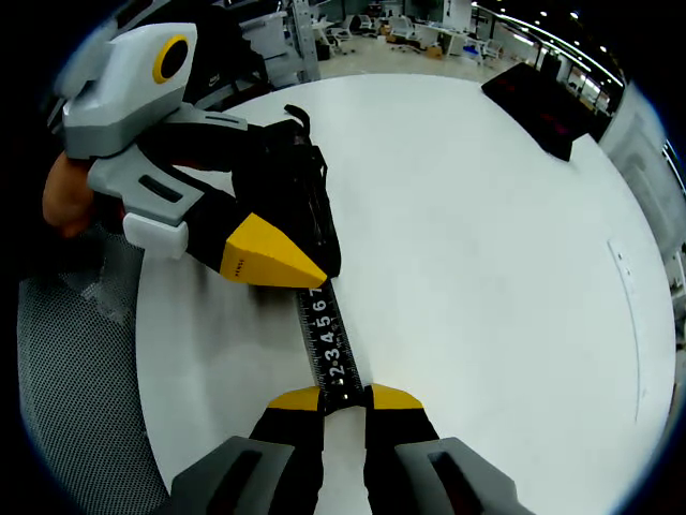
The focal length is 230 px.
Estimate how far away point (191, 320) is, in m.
0.150
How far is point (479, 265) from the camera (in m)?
0.149
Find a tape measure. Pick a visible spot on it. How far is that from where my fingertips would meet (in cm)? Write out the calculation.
Where the fingertips would meet: at (351, 377), depth ~ 12.5 cm
Tape measure: at (327, 343), depth ~ 11.2 cm
Forward = object depth - fingertip depth = 11.2 - 12.5 = -1.3 cm
Right of the fingertips ~ -1.3 cm
Down from the fingertips ~ -2.6 cm
Straight-line distance = sqrt(forward**2 + right**2 + down**2) = sqrt((-1.3)**2 + (-1.3)**2 + (-2.6)**2) = 3.2 cm
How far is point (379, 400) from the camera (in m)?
0.086
